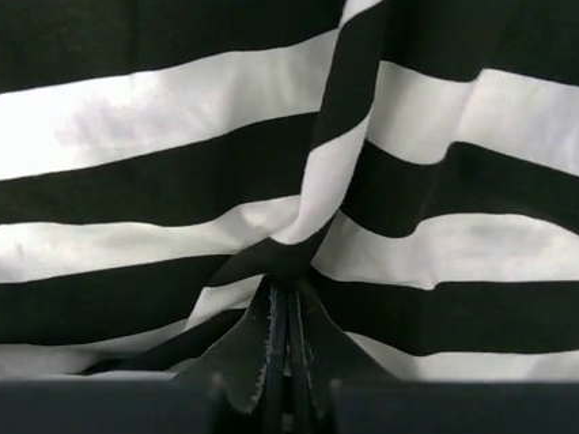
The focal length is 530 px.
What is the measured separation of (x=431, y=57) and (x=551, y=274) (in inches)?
2.63

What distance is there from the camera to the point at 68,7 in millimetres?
116

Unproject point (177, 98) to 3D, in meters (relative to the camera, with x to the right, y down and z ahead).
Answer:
(-0.026, -0.028, 0.125)

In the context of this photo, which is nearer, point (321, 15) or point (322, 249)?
point (321, 15)

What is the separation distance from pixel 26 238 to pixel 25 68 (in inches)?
1.76

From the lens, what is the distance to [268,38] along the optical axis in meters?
0.123

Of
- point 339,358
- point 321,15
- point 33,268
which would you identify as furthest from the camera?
point 33,268

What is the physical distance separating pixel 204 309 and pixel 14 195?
0.183 feet

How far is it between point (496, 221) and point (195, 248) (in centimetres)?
8.0

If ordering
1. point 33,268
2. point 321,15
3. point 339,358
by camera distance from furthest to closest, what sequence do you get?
point 33,268 > point 321,15 > point 339,358

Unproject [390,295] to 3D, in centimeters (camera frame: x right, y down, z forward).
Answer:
(2.8, 2.2, 14.6)

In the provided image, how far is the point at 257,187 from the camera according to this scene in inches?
5.41

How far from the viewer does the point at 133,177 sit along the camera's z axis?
13.1 cm

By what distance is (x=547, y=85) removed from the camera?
4.93 inches

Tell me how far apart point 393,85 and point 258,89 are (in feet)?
0.105

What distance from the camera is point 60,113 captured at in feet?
0.411

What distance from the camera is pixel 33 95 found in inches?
4.87

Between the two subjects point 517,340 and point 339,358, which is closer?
point 339,358

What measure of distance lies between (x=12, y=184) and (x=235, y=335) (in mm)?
72

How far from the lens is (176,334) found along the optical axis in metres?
0.148

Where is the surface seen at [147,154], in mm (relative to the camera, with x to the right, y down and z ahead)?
(-34, -15, 129)

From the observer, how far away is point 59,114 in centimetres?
12.5

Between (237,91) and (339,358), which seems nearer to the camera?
(339,358)
